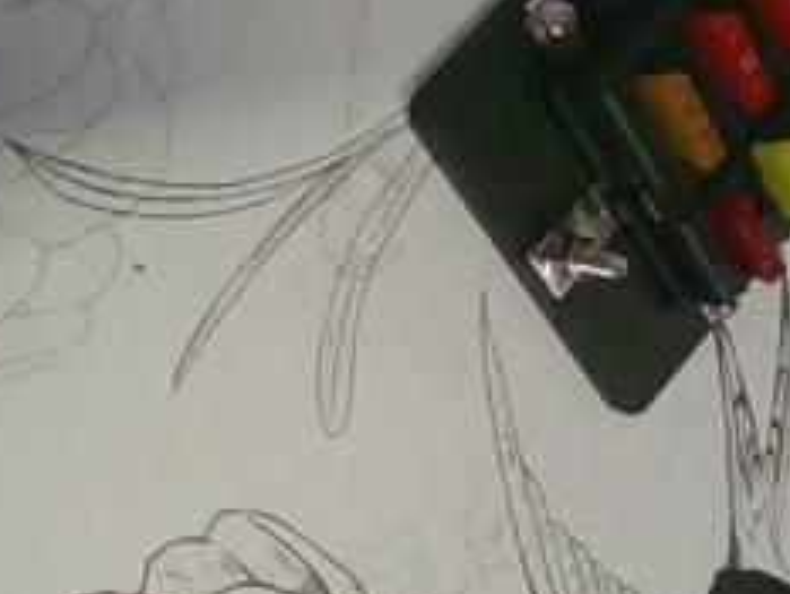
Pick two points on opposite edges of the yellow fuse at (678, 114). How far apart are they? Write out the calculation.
True size ≈ 2.0 cm
Endpoints: (657, 75), (710, 170)
Apparent size = sqrt((710 - 657)^2 + (170 - 75)^2) = 109 px
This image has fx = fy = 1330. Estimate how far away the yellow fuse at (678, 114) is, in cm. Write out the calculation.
Distance from the camera = focal length * true size / apparent size = 1330 * 2.0 / 109 = 24.4 cm
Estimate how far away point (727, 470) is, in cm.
30.0
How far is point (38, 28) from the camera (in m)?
0.194
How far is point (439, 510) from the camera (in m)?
0.259
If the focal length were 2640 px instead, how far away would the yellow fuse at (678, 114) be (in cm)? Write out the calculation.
Distance from the camera = focal length * true size / apparent size = 2640 * 2.0 / 109 = 48.4 cm
